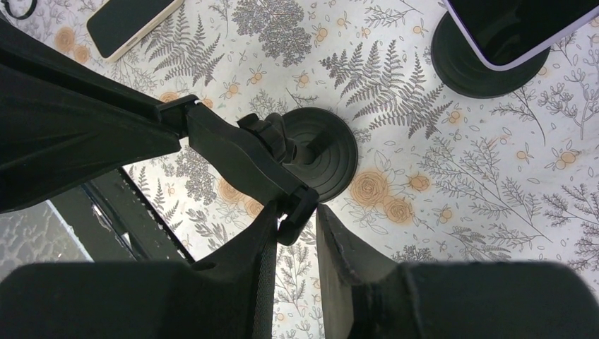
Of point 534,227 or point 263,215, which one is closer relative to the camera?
point 263,215

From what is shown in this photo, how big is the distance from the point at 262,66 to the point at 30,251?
1.523 ft

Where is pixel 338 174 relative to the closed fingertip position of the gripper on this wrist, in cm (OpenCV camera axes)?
(4.2, -1.6, 20.2)

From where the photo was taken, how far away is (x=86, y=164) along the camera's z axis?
14.0cm

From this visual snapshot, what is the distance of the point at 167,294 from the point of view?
0.04 m

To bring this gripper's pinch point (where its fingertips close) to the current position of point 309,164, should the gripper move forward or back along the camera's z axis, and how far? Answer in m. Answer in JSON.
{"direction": "forward", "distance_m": 0.210}

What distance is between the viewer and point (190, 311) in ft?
0.14

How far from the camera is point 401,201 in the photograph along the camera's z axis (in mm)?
347

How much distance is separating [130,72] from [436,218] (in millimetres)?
451

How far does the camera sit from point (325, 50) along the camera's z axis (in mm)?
368

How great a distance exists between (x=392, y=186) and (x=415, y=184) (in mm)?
25

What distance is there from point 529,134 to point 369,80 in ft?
0.58

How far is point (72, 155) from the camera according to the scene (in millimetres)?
133

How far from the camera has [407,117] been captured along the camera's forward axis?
0.35m

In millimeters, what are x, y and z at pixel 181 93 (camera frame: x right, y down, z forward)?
(-165, -108, 414)

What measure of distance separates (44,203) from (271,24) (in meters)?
0.44

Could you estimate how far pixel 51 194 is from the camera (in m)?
0.14

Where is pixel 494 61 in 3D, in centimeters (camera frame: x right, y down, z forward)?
(11.4, -6.6, 17.9)

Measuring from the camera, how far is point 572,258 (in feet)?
1.01

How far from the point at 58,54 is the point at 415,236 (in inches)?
13.33

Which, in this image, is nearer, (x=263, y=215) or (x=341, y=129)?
(x=263, y=215)

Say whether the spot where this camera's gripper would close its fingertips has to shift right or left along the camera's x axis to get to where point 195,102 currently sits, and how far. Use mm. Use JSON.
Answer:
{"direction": "left", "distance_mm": 52}

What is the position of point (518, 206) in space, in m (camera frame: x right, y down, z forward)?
(0.228, 0.035, 0.320)

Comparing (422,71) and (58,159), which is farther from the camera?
(422,71)

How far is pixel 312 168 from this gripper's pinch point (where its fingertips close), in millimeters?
211
